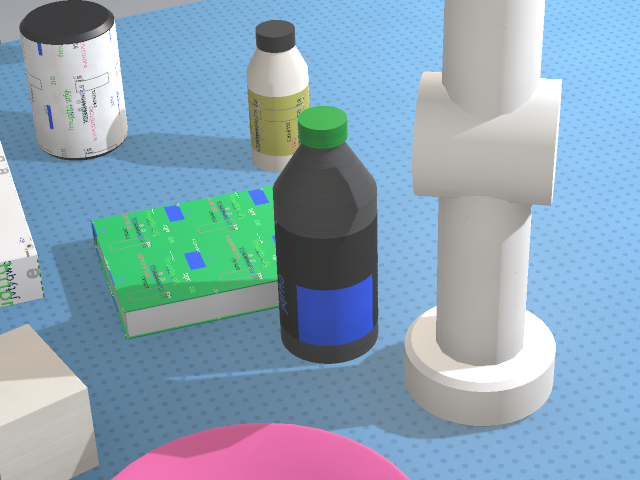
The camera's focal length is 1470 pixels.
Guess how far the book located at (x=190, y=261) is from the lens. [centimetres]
101.5 cm
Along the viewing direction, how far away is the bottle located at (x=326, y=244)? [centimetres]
90.2 cm
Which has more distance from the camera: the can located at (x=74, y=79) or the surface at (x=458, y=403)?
The can located at (x=74, y=79)
